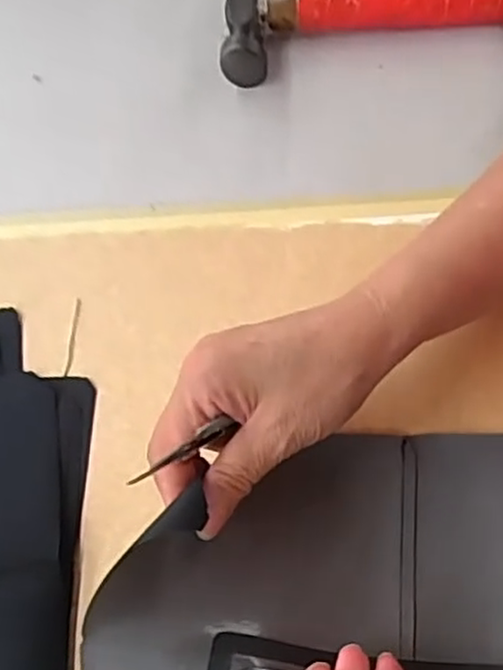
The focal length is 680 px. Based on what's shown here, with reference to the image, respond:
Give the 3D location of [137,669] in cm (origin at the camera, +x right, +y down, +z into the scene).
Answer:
(-5.0, 14.4, 28.3)

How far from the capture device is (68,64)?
1.731ft

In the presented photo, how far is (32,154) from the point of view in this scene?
1.705 feet

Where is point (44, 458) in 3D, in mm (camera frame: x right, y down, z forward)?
(-111, 72, 399)

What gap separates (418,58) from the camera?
47.8 centimetres

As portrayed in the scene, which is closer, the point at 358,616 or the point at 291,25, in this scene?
the point at 358,616

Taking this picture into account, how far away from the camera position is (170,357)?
1.379 ft

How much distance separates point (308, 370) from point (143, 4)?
0.325 metres

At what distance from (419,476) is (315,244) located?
0.157 m

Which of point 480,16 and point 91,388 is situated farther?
point 480,16

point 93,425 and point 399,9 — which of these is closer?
point 93,425

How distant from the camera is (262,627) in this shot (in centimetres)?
30.6

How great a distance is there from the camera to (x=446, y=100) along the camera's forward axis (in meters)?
0.457

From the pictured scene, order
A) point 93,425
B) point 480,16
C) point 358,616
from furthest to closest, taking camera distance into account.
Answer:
point 480,16 > point 93,425 > point 358,616

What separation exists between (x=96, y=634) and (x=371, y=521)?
14.3 cm

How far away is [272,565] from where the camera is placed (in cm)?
32.7

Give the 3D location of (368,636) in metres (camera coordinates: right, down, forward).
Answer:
(0.055, 0.147, 0.307)

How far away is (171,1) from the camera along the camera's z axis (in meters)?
0.527

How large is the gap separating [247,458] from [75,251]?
0.210m

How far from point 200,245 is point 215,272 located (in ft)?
0.063

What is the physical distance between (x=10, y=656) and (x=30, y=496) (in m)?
0.084

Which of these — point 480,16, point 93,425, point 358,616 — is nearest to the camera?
point 358,616

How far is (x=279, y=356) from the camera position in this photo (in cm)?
30.7
